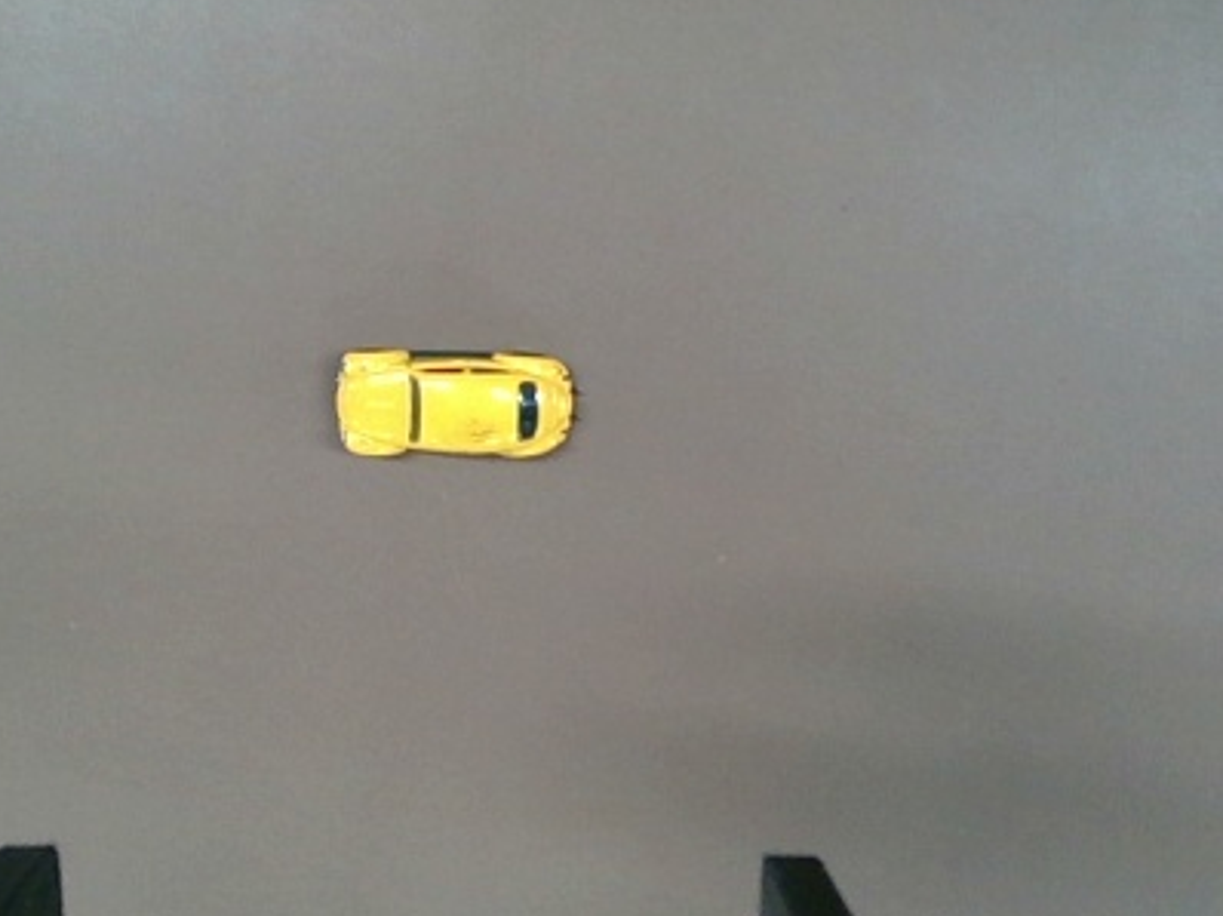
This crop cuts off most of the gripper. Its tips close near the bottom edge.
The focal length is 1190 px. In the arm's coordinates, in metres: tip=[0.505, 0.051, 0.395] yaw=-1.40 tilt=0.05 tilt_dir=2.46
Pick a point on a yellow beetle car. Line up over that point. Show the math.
Yellow beetle car: pixel (496, 404)
Where the gripper would land: (496, 459)
Offset right in the image ≈ 0.000 m
Offset up in the image ≈ 0.025 m
Image right, in the arm's axes = (cos(yaw), sin(yaw)) = (cos(-1.40), sin(-1.40)) = (0.170, -0.985)
Image up, in the arm's axes = (-sin(yaw), cos(yaw)) = (0.985, 0.170)
Move = offset right × image right + offset up × image up = 0.000 × (0.170, -0.985) + 0.025 × (0.985, 0.170) = (0.025, 0.004) m
Target = tip + move = (0.505, 0.051) + (0.025, 0.004) = (0.530, 0.055) m
Length of the move = √(0.025² + 0.004²) = 0.025 m
Lined up before moving (within 0.02 m)? 0.025 ≥ 0.02, so no
